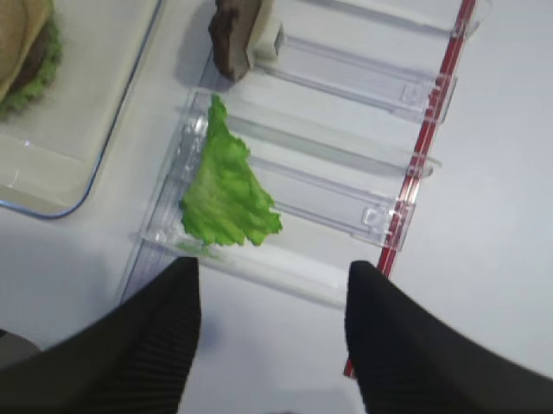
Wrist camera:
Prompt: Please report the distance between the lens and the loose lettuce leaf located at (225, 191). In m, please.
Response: Approximately 0.254 m

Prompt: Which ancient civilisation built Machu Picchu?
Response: The Inca

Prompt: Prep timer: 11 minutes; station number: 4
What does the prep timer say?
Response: The prep timer says 11 minutes.

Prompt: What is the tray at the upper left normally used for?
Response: It is normally used for holding or carrying things such as food.

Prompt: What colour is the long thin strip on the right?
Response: Red

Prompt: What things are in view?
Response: There is a lettuce leaf, a clear plastic rack, a red strip, a brown item with a pale piece beside it, part of a burger in a tray, and two dark gripper fingers.

